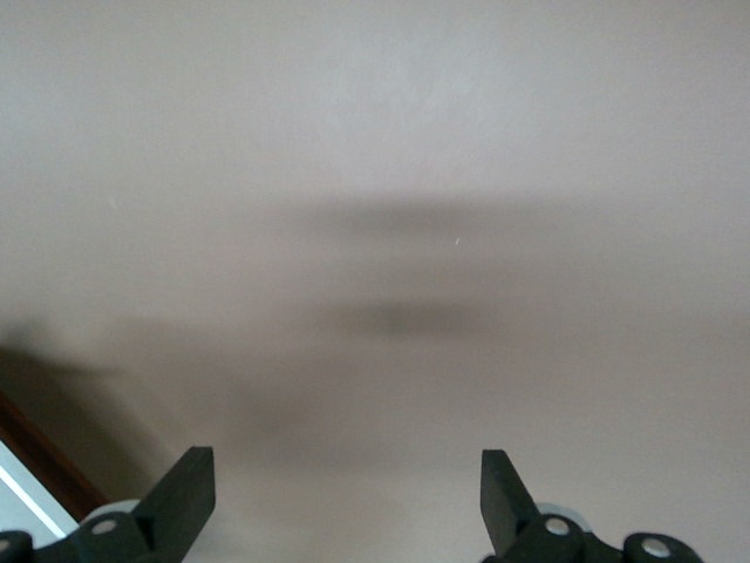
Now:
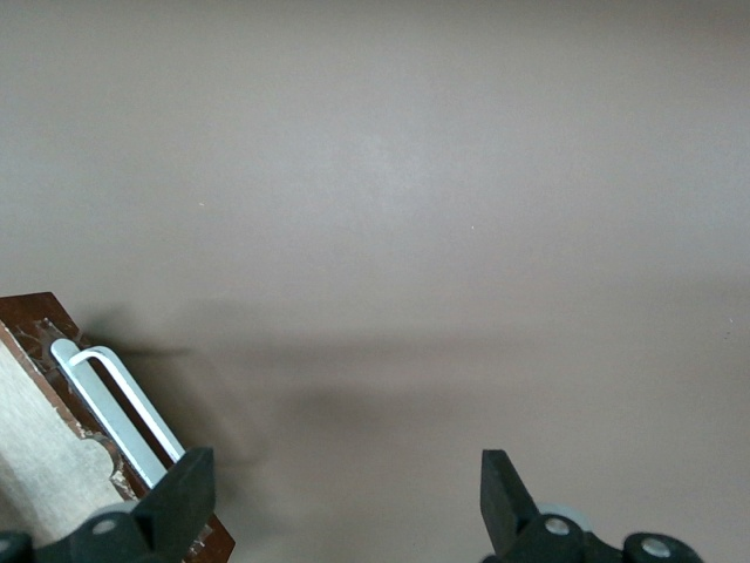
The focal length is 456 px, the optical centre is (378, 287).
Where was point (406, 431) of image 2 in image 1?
[370, 465]
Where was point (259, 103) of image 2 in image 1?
[167, 68]
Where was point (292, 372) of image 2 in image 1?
[238, 398]
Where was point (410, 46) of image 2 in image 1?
out of view
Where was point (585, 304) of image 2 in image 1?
[599, 340]
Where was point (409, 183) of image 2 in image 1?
[373, 181]
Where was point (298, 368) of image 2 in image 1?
[244, 395]
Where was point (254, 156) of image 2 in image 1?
[169, 142]
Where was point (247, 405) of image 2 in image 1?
[191, 429]
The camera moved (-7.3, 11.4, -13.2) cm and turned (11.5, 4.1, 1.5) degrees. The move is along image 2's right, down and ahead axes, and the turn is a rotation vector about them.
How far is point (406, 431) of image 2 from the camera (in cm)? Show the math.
In image 1: (370, 465)
Lens distortion: small
With the camera's turn undone = (370, 465) rotated by (-11.5, -4.1, -1.5) degrees = (341, 583)
Disparity in y = 583 - 431 = 152 px
Pixels from centre = 583 - 287 = 296 px
Depth = (focal length * move down - pixels from centre * move ahead) / disparity = (456 * 11.4 - 296 * (-13.2)) / 152 = (5198.4 - (-3907.2)) / 152 = 9105.6 / 152 = 59.9 cm
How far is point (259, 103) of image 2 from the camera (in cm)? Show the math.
In image 1: (167, 68)
Lens distortion: small
With the camera's turn undone = (167, 68) rotated by (-11.5, -4.1, -1.5) degrees = (138, 172)
Disparity in x = 138 - 259 = -121 px
Pixels from centre = 138 - 378 = -240 px
Depth = (focal length * move right - pixels from centre * move ahead) / disparity = (456 * (-7.3) - (-240) * (-13.2)) / (-121) = (-3328.8 - 3168) / (-121) = -6496.8 / (-121) = 53.7 cm
